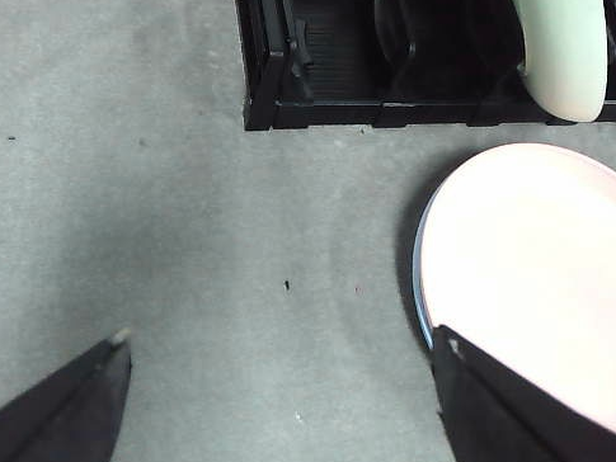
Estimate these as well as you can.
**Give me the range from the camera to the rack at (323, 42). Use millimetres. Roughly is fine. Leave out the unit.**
400

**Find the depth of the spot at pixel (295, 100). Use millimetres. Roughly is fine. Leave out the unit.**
354

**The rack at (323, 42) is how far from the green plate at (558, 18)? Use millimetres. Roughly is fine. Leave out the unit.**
164

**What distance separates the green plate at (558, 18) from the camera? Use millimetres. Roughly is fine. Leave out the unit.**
282

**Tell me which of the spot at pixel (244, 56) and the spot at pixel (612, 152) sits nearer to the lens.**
spot at pixel (244, 56)

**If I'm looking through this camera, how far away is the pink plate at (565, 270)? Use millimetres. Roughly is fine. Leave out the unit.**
384

